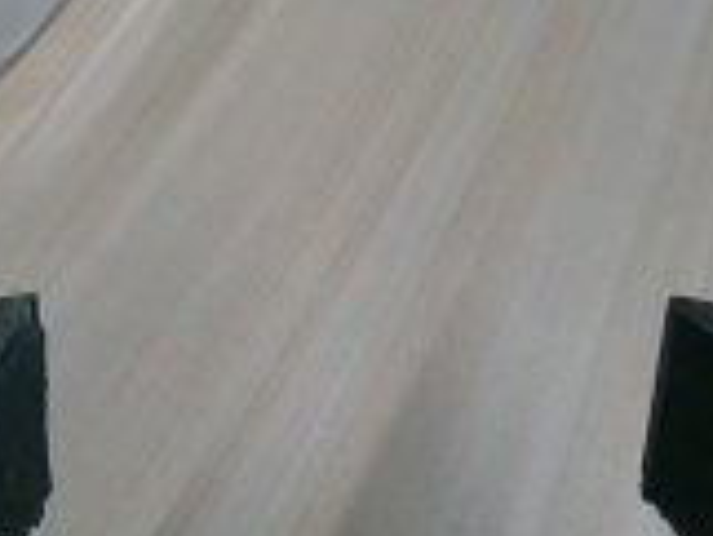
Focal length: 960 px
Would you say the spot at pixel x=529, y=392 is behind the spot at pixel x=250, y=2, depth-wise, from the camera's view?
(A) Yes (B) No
(B) No
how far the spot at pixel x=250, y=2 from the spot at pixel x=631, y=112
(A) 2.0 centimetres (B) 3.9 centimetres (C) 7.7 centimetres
(C) 7.7 centimetres
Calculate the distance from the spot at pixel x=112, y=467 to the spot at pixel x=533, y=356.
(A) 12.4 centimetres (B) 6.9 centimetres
(B) 6.9 centimetres
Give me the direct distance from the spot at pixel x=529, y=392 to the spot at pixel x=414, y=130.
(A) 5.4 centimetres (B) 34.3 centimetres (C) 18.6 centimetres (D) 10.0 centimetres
(A) 5.4 centimetres
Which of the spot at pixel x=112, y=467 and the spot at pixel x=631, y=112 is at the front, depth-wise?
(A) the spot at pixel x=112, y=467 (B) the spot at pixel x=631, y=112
(A) the spot at pixel x=112, y=467
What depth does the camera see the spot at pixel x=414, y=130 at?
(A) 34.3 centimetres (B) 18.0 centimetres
(B) 18.0 centimetres
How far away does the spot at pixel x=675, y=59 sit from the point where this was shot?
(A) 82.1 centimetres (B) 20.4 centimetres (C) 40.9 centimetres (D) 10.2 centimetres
(B) 20.4 centimetres
